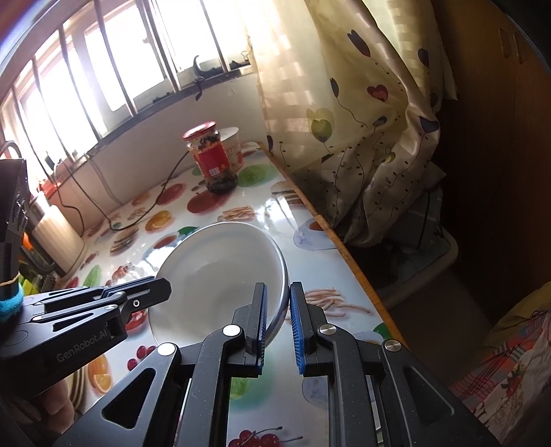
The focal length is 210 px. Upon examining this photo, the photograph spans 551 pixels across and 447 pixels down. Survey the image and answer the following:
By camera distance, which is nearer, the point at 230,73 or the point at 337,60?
the point at 337,60

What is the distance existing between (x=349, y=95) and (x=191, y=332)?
19.32 inches

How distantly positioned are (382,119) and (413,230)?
292 mm

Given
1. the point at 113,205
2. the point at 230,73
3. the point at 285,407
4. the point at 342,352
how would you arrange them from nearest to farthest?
the point at 342,352 → the point at 285,407 → the point at 230,73 → the point at 113,205

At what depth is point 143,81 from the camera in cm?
42.6

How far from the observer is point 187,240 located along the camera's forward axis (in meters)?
0.165

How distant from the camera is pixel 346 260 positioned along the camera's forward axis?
22.6cm

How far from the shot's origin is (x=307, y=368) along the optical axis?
6.6 centimetres

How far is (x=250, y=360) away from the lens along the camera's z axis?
0.218ft

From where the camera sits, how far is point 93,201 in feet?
1.653

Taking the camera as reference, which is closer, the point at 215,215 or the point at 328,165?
the point at 215,215

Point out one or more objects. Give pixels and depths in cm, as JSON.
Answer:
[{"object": "jar", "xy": [211, 158], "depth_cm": 34.9}]

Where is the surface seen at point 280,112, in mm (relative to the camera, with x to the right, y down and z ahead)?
(11, -271, 416)

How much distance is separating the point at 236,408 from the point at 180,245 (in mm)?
157

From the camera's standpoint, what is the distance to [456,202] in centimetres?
52.6

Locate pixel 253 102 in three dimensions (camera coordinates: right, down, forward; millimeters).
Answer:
(-58, -359, 496)

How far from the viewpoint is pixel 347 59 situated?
33.6 centimetres

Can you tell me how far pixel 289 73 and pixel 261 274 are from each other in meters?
0.393
